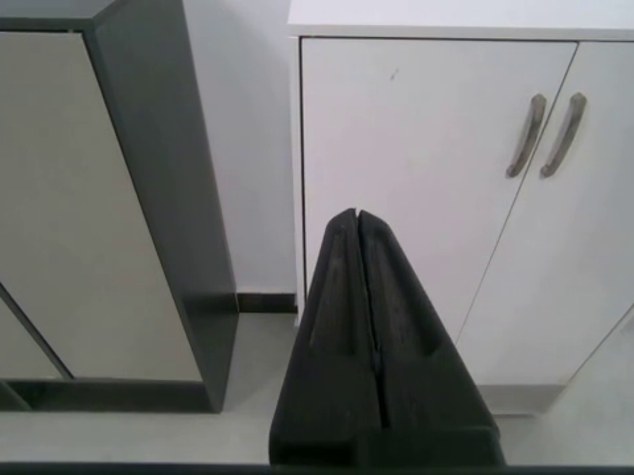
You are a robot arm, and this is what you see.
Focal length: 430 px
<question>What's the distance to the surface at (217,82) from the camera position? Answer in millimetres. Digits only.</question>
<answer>685</answer>
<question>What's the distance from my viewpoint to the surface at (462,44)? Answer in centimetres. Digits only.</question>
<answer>37.9</answer>
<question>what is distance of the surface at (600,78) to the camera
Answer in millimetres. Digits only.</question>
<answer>396</answer>
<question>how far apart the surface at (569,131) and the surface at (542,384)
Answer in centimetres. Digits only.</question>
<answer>54.9</answer>
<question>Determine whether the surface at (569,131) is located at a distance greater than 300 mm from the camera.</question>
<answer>yes</answer>
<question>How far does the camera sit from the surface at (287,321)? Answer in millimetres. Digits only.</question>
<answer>1044</answer>
